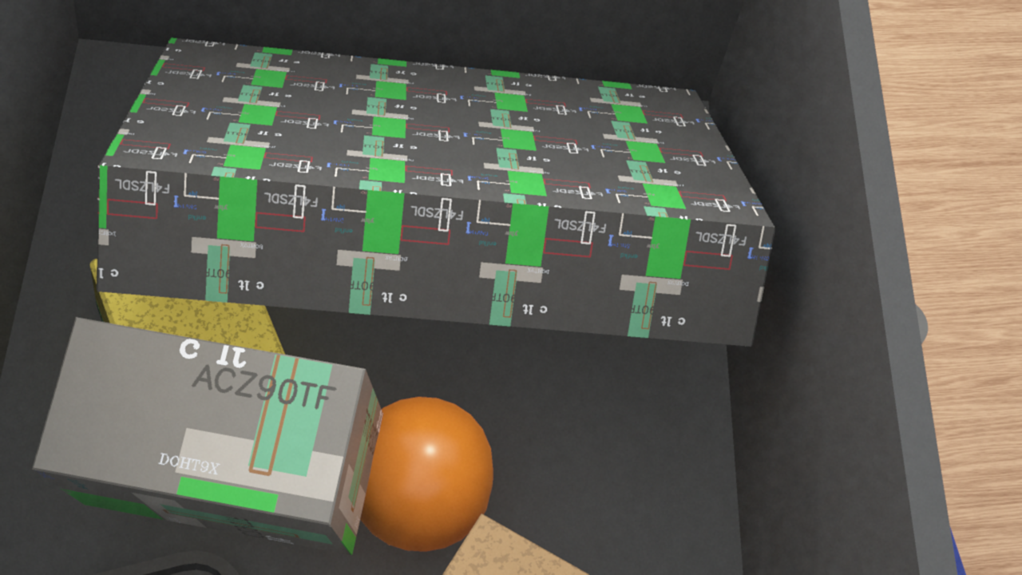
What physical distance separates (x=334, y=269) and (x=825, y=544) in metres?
0.239

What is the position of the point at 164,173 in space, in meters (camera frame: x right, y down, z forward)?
(-0.146, -0.048, 0.661)

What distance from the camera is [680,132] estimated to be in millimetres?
801

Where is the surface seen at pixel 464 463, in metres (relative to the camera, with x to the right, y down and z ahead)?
(-0.021, 0.080, 0.711)

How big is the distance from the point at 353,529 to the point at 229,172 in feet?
0.543

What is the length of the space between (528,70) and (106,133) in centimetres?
24.5

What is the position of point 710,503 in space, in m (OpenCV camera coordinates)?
(0.101, 0.109, 0.791)

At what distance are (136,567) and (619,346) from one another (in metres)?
0.276

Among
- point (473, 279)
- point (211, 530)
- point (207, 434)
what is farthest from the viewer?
point (211, 530)

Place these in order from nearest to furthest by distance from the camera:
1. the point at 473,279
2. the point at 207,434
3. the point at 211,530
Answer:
the point at 207,434
the point at 473,279
the point at 211,530

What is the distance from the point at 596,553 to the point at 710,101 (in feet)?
1.006

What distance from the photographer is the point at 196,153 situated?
685mm

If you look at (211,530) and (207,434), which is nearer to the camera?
(207,434)

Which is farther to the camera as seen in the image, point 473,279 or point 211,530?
point 211,530

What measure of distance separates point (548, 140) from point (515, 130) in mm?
19

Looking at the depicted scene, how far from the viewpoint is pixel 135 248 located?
0.674 metres

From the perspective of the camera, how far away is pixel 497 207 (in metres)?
0.676

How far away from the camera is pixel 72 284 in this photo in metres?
0.814

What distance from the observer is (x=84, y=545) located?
0.736 meters

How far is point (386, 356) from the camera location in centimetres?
81.5

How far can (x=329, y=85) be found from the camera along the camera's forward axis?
805mm

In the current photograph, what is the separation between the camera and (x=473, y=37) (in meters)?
0.901

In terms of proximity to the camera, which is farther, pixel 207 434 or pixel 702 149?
pixel 702 149
